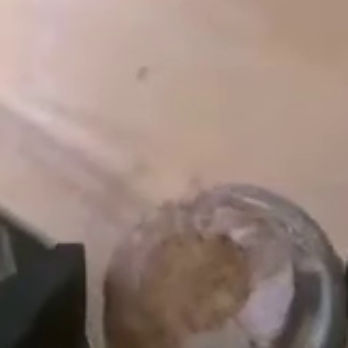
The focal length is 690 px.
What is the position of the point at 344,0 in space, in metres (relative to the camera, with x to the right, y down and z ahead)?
(0.046, -0.046, 0.187)

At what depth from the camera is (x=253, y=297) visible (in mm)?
98

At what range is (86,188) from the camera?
0.193m

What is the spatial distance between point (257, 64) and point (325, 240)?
9.2cm

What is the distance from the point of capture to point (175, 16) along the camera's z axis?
0.209 m

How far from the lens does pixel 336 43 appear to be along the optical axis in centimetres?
18.1

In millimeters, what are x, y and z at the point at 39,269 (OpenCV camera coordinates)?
(-18, 13, 92)

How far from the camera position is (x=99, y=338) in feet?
0.561

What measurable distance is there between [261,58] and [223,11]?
22 mm

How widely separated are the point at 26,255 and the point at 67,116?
2.39 inches

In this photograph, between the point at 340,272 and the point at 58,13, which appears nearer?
the point at 340,272

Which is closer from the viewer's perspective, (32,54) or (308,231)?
(308,231)

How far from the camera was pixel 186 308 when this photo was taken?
10.0 centimetres

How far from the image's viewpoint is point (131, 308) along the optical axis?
104mm

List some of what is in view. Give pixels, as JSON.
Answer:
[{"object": "tiny clear glass jar", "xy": [216, 304]}]

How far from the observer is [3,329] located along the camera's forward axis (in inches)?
2.92

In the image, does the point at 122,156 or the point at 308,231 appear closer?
the point at 308,231
